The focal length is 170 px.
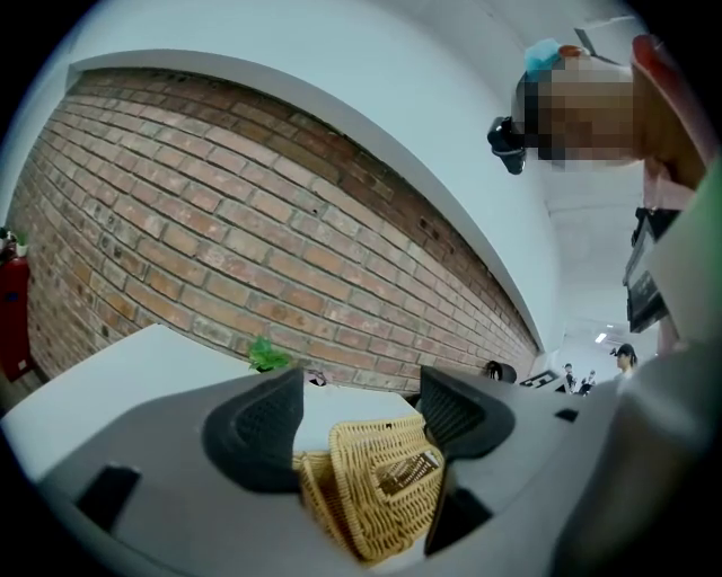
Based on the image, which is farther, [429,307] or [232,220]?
[429,307]

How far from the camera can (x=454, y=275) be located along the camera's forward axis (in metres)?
0.67

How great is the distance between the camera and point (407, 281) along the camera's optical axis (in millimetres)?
563

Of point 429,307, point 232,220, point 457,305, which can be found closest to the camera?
point 232,220

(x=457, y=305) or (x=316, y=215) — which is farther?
(x=457, y=305)

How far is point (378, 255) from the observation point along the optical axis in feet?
1.67

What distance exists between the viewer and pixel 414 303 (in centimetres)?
58.4

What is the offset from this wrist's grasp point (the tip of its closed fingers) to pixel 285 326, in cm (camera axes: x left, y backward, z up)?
(20.0, -30.1, -4.7)

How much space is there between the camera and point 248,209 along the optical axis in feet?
1.15

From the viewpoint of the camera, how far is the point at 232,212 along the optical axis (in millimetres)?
335

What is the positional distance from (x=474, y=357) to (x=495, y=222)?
2.361 feet

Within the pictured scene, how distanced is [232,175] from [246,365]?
0.48m

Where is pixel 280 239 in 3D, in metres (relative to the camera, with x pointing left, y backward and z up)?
(0.199, -0.391, 0.120)

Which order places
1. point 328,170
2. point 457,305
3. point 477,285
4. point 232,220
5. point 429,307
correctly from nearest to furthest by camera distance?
point 232,220, point 328,170, point 429,307, point 457,305, point 477,285

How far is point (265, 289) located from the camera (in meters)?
0.39

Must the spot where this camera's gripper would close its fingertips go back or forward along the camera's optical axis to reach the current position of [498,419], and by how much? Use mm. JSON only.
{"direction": "back", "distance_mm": 74}

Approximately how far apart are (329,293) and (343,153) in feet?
1.38

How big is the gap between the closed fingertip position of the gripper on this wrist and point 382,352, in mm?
468

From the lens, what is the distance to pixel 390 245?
0.52 meters

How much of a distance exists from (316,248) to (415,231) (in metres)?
0.35

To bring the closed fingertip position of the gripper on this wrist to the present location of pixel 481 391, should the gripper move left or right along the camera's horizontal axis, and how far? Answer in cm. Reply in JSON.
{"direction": "right", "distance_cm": 3.7}

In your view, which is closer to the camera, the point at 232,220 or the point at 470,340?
the point at 232,220

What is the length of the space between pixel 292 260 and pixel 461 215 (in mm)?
552

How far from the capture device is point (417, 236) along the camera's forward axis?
0.57 meters

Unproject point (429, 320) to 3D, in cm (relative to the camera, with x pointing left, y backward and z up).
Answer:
(-26.5, -62.3, -12.8)

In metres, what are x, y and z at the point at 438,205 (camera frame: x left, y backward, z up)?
(-0.264, -0.518, 0.280)

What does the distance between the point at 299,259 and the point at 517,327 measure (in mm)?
1701
